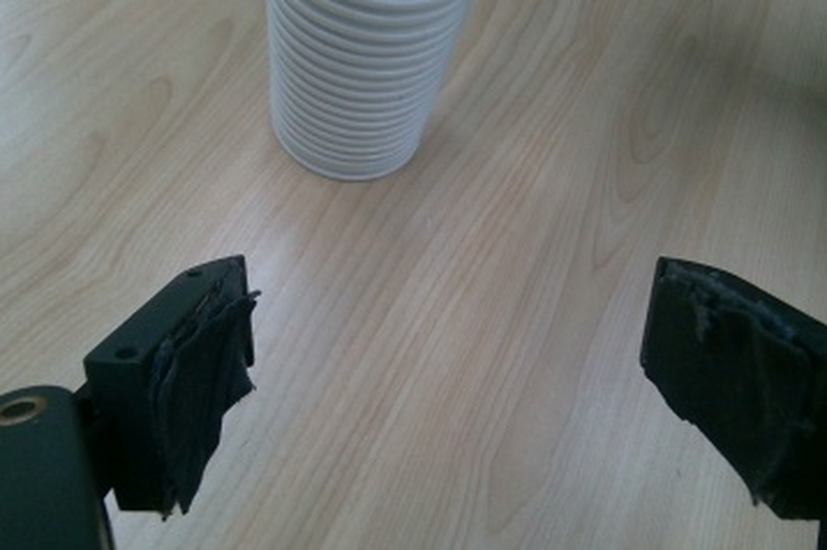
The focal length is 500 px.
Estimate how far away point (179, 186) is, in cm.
21.5
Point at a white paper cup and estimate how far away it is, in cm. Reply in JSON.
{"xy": [359, 51], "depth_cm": 16.5}
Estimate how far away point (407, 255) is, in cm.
22.2
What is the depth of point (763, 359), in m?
0.058
